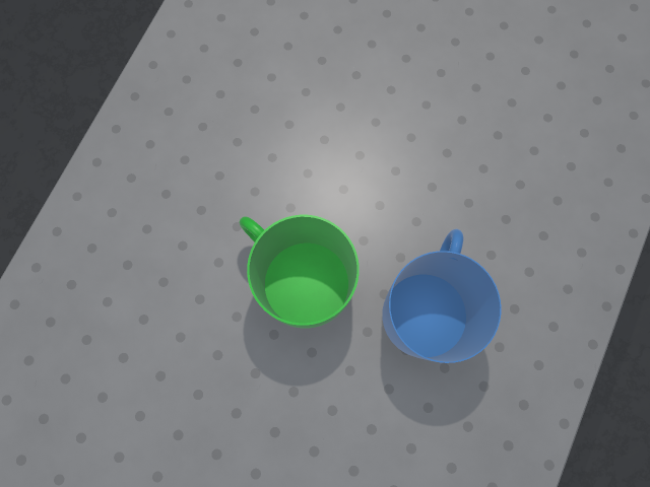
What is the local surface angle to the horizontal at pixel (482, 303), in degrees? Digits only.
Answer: 87
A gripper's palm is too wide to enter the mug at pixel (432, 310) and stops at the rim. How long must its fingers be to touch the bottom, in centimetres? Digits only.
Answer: 9.5
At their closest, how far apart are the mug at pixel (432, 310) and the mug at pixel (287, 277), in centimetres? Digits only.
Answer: 2.8
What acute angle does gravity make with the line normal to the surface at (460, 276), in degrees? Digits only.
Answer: 87
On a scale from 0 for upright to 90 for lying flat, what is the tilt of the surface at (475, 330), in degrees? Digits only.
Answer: 3
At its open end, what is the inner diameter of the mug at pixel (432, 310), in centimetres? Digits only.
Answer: 8.9
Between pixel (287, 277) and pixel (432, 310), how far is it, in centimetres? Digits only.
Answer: 14.5
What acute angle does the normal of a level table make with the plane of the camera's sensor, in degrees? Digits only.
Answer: 78
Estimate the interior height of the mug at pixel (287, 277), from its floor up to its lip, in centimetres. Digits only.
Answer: 9.3
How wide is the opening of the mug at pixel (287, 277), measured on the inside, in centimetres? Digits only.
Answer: 8.9
